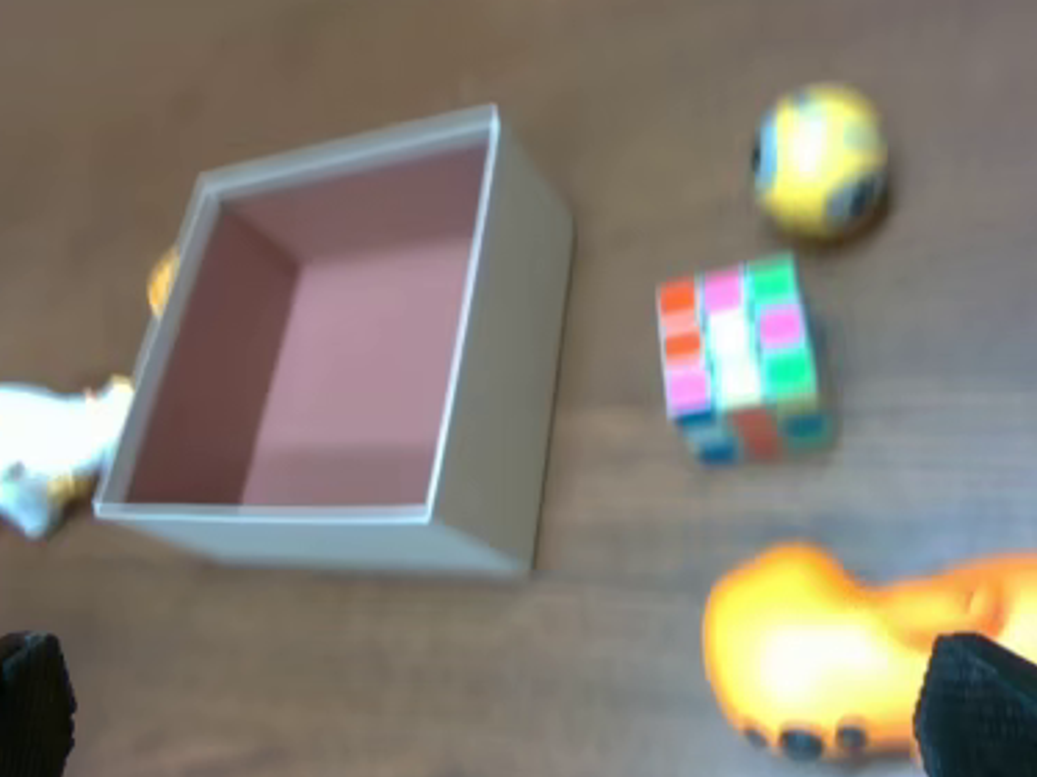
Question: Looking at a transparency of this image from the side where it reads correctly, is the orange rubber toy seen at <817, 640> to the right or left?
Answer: right

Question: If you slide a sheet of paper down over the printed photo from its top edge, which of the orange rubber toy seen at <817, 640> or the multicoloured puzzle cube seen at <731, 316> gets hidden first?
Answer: the multicoloured puzzle cube

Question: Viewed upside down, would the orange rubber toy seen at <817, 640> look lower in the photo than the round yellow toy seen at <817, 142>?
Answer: no

